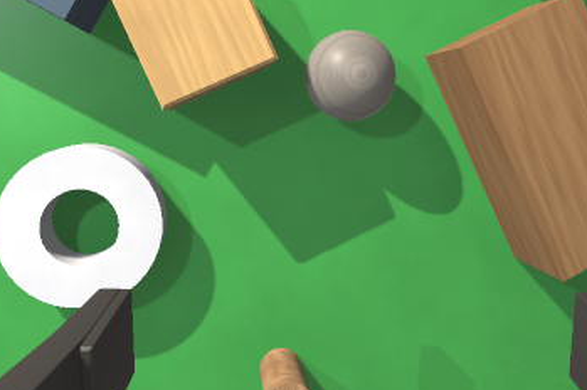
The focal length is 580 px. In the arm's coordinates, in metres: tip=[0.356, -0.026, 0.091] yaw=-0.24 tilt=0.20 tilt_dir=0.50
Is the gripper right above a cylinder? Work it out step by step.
Cylinder: at (285, 389)
Spot straight below the gripper: (273, 202)
Gap right in the picture ~ 0.002 m
Gap up in the picture ~ -0.072 m
Picture right, in the arm's axes = (cos(yaw), sin(yaw)) = (cos(-0.24), sin(-0.24)) = (0.971, -0.238)
Picture up, in the arm's axes = (-sin(yaw), cos(yaw)) = (0.238, 0.971)
Move = gap right * picture right + gap up * picture up = 0.002 * (0.971, -0.238) + (-0.072) * (0.238, 0.971) = (-0.015, -0.070) m
Target = tip + move = (0.356, -0.026) + (-0.015, -0.070) = (0.341, -0.096) m
Length of the move = sqrt((-0.015)**2 + (-0.070)**2) = 0.072 m
Lined up (within 0.02 m)? 0.072 >= 0.02, so no
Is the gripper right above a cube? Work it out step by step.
Cube: at (194, 27)
Spot straight below the gripper: (273, 202)
Gap right in the picture ~ -0.035 m
Gap up in the picture ~ 0.075 m
Picture right, in the arm's axes = (cos(yaw), sin(yaw)) = (cos(-0.24), sin(-0.24)) = (0.971, -0.238)
Picture up, in the arm's axes = (-sin(yaw), cos(yaw)) = (0.238, 0.971)
Move = gap right * picture right + gap up * picture up = -0.035 * (0.971, -0.238) + 0.075 * (0.238, 0.971) = (-0.016, 0.081) m
Target = tip + move = (0.356, -0.026) + (-0.016, 0.081) = (0.340, 0.055) m
Length of the move = sqrt((-0.016)**2 + 0.081**2) = 0.083 m
Lined up (within 0.02 m)? 0.083 >= 0.02, so no
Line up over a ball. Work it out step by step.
Ball: at (350, 74)
Spot straight below the gripper: (273, 202)
Gap right in the picture ~ 0.027 m
Gap up in the picture ~ 0.058 m
Picture right, in the arm's axes = (cos(yaw), sin(yaw)) = (cos(-0.24), sin(-0.24)) = (0.971, -0.238)
Picture up, in the arm's axes = (-sin(yaw), cos(yaw)) = (0.238, 0.971)
Move = gap right * picture right + gap up * picture up = 0.027 * (0.971, -0.238) + 0.058 * (0.238, 0.971) = (0.040, 0.050) m
Target = tip + move = (0.356, -0.026) + (0.040, 0.050) = (0.396, 0.024) m
Length of the move = sqrt(0.040**2 + 0.050**2) = 0.064 m
Lined up before the move (within 0.02 m)? 0.064 >= 0.02, so no
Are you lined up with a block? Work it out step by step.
Block: at (552, 137)
Spot straight below the gripper: (273, 202)
Gap right in the picture ~ 0.114 m
Gap up in the picture ~ 0.033 m
Picture right, in the arm's axes = (cos(yaw), sin(yaw)) = (cos(-0.24), sin(-0.24)) = (0.971, -0.238)
Picture up, in the arm's axes = (-sin(yaw), cos(yaw)) = (0.238, 0.971)
Move = gap right * picture right + gap up * picture up = 0.114 * (0.971, -0.238) + 0.033 * (0.238, 0.971) = (0.119, 0.005) m
Target = tip + move = (0.356, -0.026) + (0.119, 0.005) = (0.475, -0.021) m
Length of the move = sqrt(0.119**2 + 0.005**2) = 0.119 m
Lined up (within 0.02 m)? 0.119 >= 0.02, so no
